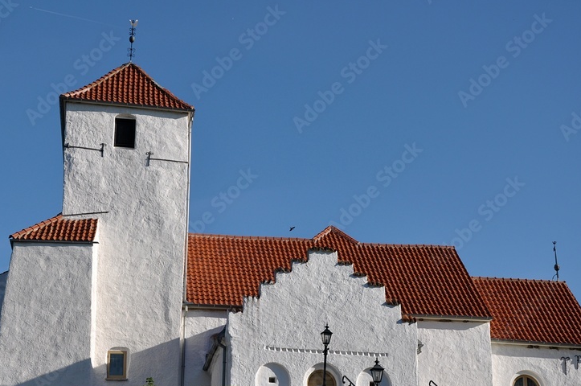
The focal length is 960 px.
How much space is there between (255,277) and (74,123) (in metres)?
8.19

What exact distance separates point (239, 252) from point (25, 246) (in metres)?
7.81

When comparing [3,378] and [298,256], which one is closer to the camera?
[3,378]

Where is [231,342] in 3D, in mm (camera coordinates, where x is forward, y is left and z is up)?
(29201, 1783, -4556)

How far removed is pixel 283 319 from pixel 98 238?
682 cm

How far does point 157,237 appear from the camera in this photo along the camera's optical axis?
3204cm

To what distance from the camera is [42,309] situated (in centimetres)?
3001

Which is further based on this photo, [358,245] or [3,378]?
[358,245]

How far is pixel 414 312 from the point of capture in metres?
33.0

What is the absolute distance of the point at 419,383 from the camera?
31.9m

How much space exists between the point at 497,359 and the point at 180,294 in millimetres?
11373

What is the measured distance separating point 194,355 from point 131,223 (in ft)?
16.0

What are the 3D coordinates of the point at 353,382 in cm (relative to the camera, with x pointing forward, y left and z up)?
(2971, -196, -585)

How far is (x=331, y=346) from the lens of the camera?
98.3 ft

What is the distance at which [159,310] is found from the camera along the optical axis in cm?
3115

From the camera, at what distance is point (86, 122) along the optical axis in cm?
3298

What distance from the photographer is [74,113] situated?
33.0 metres

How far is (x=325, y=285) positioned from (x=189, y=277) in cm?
520

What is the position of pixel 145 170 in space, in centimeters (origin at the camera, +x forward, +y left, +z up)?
(3287, 493, 78)

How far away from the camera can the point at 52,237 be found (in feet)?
101

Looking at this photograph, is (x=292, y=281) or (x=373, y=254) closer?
(x=292, y=281)
